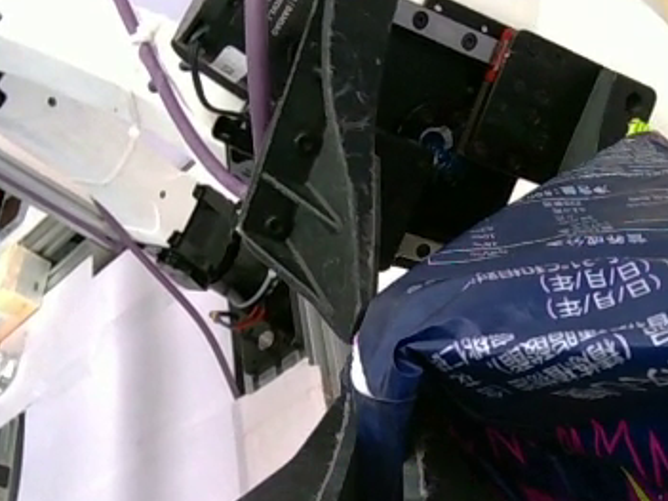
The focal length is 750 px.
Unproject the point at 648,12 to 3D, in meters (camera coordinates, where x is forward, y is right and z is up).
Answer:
(0.609, 0.259, 0.196)

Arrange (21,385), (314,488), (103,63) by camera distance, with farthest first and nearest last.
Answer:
(21,385)
(103,63)
(314,488)

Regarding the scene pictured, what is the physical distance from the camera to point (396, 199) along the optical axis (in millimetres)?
281

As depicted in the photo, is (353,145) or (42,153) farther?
(42,153)

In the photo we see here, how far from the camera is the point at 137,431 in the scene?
0.820 m

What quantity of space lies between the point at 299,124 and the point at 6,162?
77.3 centimetres

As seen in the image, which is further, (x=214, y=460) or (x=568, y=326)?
(x=214, y=460)

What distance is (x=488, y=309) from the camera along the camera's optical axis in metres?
0.123

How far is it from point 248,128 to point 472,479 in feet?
1.062

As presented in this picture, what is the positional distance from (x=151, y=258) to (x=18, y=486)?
0.417m

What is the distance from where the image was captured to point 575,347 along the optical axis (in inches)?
4.34

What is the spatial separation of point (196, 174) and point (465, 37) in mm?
432

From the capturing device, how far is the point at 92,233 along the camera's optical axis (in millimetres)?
1020

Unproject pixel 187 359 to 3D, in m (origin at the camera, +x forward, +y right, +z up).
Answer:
(0.824, -0.157, -0.119)

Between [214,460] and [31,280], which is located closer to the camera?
[214,460]

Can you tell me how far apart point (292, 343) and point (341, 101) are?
1.599 ft

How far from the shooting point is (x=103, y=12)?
0.427 m

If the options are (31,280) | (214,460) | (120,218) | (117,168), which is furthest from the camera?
(31,280)

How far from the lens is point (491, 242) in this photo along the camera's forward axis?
5.77 inches

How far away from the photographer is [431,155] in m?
0.284

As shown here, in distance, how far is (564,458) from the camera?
0.407ft

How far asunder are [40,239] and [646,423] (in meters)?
1.196

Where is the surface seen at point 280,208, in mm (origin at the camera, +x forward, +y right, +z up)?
(268, -18, 14)
